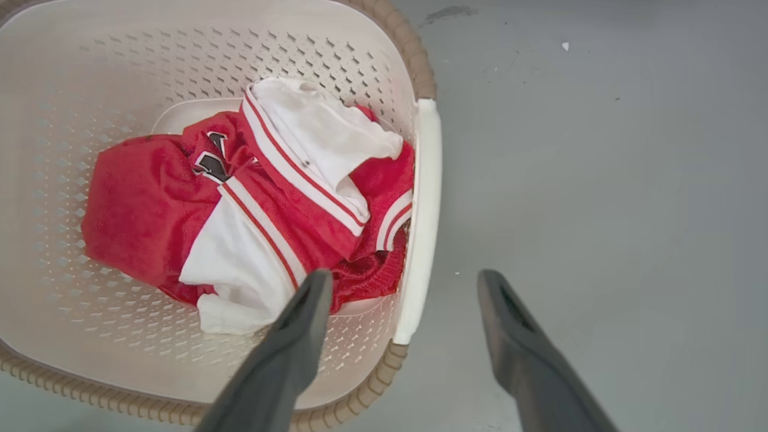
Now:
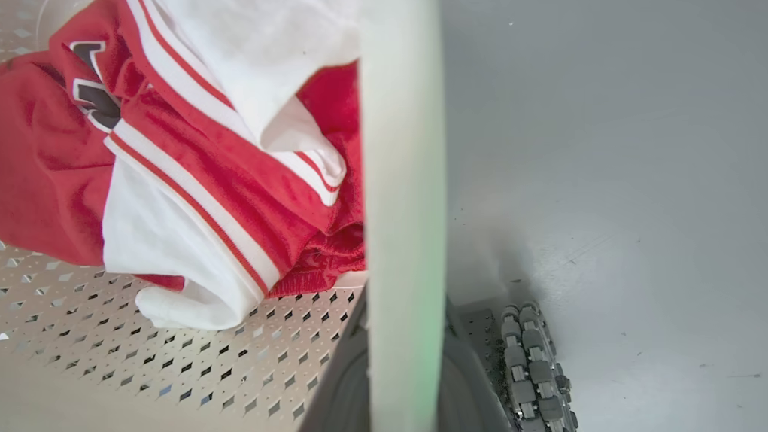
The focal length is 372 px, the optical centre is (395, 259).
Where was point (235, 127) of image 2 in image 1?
[304, 189]
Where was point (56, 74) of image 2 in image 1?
[182, 148]
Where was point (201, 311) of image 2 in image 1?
[249, 311]
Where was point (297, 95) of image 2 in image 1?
[352, 171]
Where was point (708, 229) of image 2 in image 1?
[590, 280]
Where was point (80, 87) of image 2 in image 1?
[205, 157]
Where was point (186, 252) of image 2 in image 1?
[250, 266]
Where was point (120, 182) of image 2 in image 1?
[218, 214]
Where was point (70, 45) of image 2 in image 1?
[207, 133]
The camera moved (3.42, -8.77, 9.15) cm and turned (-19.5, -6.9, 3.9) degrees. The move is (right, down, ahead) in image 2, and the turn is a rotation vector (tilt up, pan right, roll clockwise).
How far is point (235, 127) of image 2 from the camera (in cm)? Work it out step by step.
Match in image 1: (304, 189)
Lens distortion: small
Without the rotation = (304, 189) rotated by (19.5, 6.9, -3.9) degrees = (332, 53)
Disparity in x = 332 - 235 = 97 px
Pixels from centre = 332 - 395 = -63 px
Depth = (focal length × move right - pixels from centre × move ahead) / disparity = (372 × 3.42 - (-63) × 9.15) / 97 = (1272.24 - (-576.45)) / 97 = 1848.69 / 97 = 19.1 cm
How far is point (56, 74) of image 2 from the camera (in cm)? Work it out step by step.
Match in image 1: (182, 148)
Lens distortion: too large to triangulate
Depth by eye ≈ 20.4 cm
